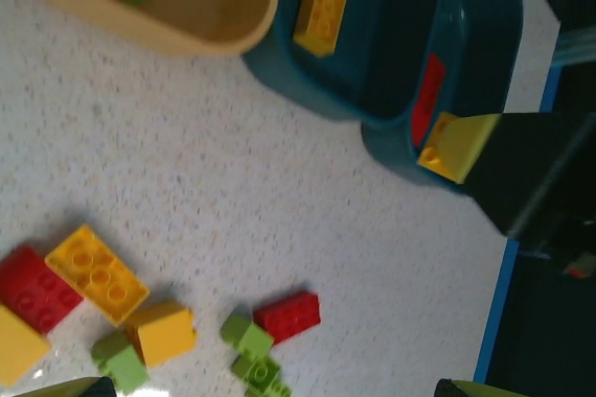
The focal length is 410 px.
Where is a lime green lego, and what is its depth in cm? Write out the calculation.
Pixel: (116, 359)
Opposite edges: (103, 339), (136, 388)
Size in the image = sqrt((136 - 103)^2 + (388 - 339)^2) = 59 px
Actual size ≈ 4.1 cm
Distance from the camera = focal length * actual size / size in the image = 410 * 4.1 / 59 = 28.5 cm
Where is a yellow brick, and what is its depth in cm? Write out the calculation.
Pixel: (160, 331)
Opposite edges: (133, 344), (192, 317)
Size in the image = sqrt((192 - 133)^2 + (344 - 317)^2) = 65 px
Actual size ≈ 4.4 cm
Distance from the camera = focal length * actual size / size in the image = 410 * 4.4 / 65 = 27.8 cm
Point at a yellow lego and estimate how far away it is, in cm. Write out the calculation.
Pixel: (82, 260)
Opposite edges: (64, 242), (133, 311)
Size in the image = sqrt((133 - 64)^2 + (311 - 242)^2) = 98 px
Actual size ≈ 6.3 cm
Distance from the camera = focal length * actual size / size in the image = 410 * 6.3 / 98 = 26.4 cm
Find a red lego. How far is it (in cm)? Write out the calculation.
Pixel: (30, 289)
Opposite edges: (2, 261), (61, 319)
Size in the image = sqrt((61 - 2)^2 + (319 - 261)^2) = 83 px
Actual size ≈ 4.8 cm
Distance from the camera = focal length * actual size / size in the image = 410 * 4.8 / 83 = 23.7 cm
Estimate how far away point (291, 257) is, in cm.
38.5
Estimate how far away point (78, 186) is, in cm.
26.5
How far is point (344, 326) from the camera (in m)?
0.445
